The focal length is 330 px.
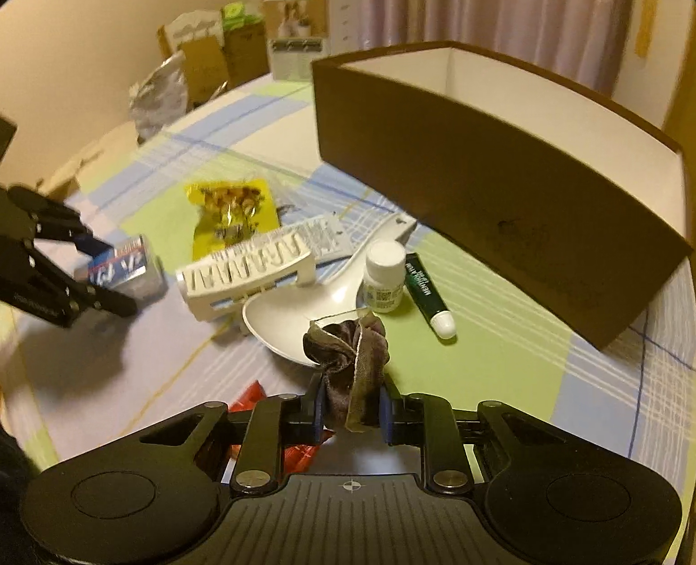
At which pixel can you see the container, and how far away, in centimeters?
(501, 179), 19.4 centimeters

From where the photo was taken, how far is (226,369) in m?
0.197

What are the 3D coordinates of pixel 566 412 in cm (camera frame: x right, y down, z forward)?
(13.8, 7.9, 16.8)

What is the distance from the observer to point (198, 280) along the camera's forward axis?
0.625 ft

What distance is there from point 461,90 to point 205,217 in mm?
369

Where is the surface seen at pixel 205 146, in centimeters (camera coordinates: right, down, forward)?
(-18.9, -18.4, 39.8)

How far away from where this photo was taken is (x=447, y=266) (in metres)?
0.248

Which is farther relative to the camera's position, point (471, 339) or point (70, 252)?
point (70, 252)

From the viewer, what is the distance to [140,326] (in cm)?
21.9

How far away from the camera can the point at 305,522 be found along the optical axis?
0.146 ft

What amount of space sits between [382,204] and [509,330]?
6.16 inches

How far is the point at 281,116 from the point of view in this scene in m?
0.437

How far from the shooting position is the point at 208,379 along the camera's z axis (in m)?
0.193

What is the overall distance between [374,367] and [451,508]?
0.074 metres

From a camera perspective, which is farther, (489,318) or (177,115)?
(177,115)

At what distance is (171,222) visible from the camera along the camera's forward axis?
298 mm

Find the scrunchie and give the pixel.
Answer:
[350,354]

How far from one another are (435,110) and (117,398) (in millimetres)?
290

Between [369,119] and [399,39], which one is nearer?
[369,119]
